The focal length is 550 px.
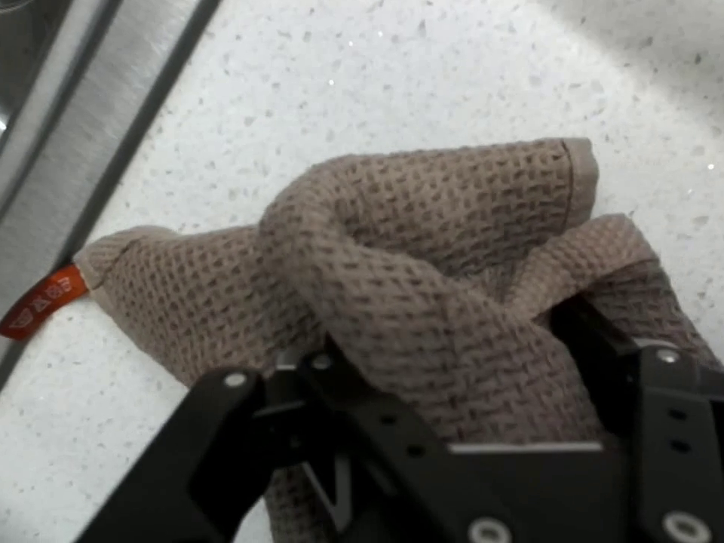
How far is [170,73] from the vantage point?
184mm

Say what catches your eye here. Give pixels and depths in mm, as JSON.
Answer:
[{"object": "brown woven cloth", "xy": [393, 302], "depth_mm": 118}]

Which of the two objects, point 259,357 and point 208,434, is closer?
point 208,434

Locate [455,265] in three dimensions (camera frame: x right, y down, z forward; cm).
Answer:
(2.5, -0.2, 14.9)

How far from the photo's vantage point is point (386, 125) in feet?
0.569

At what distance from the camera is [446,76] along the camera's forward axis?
167 mm

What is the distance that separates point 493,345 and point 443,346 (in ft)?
0.038

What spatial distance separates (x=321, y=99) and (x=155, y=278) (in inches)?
3.00

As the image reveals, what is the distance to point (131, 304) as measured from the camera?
0.167m

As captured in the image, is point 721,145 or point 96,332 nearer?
point 721,145

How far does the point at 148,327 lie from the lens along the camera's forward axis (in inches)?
6.54

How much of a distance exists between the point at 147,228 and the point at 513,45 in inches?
5.12

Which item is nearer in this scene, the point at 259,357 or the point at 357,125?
the point at 259,357

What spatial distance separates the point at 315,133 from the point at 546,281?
0.282ft

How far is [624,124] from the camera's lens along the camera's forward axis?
159mm

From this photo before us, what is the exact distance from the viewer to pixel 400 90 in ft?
0.559

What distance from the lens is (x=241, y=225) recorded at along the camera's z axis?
0.626ft

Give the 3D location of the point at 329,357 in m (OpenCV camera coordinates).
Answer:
(-0.007, 0.019, 0.124)
